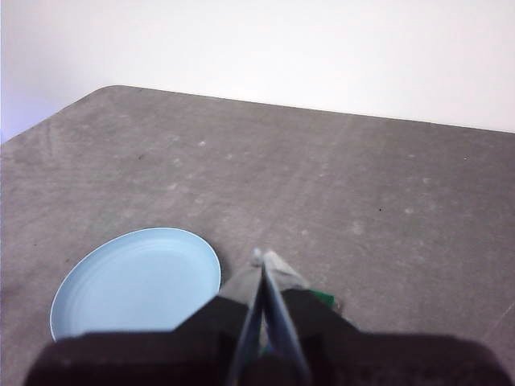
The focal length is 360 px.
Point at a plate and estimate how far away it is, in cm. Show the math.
Pixel: (134, 281)
Edges: (58, 287), (220, 274)
Size in the image = sqrt((220 - 58)^2 + (287 - 274)^2) = 163 px
Actual size: about 19.4 cm
Distance = focal length * actual size / size in the image = 360 * 19.4 / 163 = 42.8 cm
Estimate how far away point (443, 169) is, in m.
0.614
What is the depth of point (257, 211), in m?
0.569
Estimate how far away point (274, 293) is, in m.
0.100
